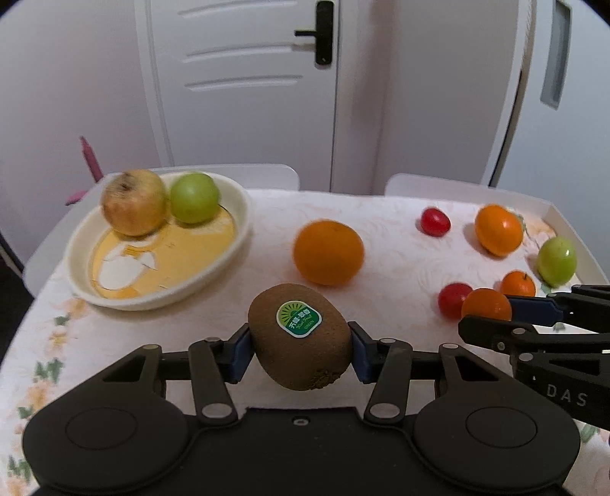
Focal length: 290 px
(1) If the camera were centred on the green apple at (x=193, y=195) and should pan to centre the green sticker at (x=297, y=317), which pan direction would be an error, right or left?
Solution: Left.
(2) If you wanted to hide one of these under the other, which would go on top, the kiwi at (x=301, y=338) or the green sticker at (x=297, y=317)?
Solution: The kiwi.
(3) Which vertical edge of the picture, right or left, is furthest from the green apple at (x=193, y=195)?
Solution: Right.
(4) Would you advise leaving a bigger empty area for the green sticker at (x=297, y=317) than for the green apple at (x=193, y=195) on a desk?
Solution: No.
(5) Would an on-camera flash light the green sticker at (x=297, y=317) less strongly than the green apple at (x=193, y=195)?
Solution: No.
